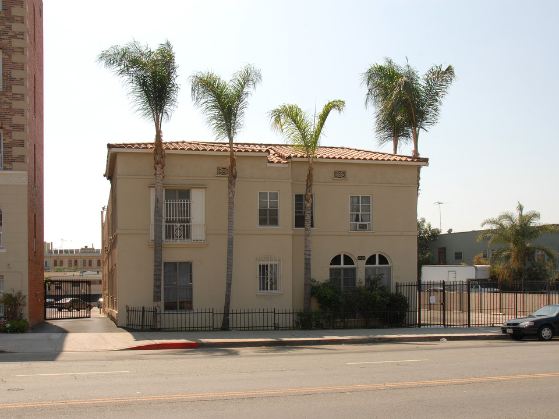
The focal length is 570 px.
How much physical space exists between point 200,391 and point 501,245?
4496 cm

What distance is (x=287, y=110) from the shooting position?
2235 cm

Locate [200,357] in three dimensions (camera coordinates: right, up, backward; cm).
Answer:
(-203, -377, -1467)

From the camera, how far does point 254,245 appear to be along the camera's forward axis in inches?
921

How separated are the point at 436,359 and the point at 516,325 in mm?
7450

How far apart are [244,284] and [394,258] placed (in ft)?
23.0

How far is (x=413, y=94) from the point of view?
91.5ft

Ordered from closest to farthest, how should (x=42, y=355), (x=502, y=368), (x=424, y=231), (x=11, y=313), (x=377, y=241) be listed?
(x=502, y=368)
(x=42, y=355)
(x=11, y=313)
(x=377, y=241)
(x=424, y=231)

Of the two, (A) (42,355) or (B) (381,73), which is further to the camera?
(B) (381,73)

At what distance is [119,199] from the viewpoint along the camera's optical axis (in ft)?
71.6

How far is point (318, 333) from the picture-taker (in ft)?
68.3

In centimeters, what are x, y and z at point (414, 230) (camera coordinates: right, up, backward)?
(606, -96, -2591)

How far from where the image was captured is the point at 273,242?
2361 centimetres

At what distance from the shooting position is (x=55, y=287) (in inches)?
1467

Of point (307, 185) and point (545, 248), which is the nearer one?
point (307, 185)

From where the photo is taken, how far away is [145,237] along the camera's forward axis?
2208 centimetres

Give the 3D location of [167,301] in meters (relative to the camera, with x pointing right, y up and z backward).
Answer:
(-4.34, -3.55, -22.20)

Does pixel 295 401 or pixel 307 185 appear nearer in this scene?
pixel 295 401

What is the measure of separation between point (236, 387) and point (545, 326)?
13732 mm

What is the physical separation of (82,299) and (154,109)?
2142 centimetres

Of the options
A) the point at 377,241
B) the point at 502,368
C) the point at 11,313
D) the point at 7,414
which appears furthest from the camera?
the point at 377,241

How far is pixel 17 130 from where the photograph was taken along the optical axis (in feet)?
68.8

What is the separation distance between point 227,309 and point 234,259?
7.50 feet
